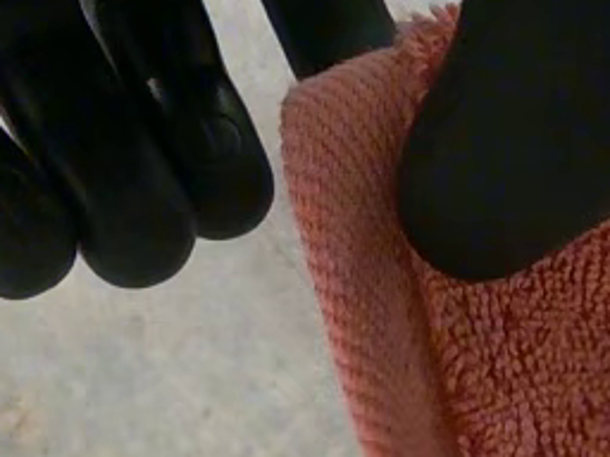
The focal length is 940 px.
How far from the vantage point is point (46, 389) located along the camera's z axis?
67.0 cm

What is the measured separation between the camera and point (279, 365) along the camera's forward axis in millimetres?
716

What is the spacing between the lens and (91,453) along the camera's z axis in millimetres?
671

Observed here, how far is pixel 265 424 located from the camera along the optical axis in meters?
0.706
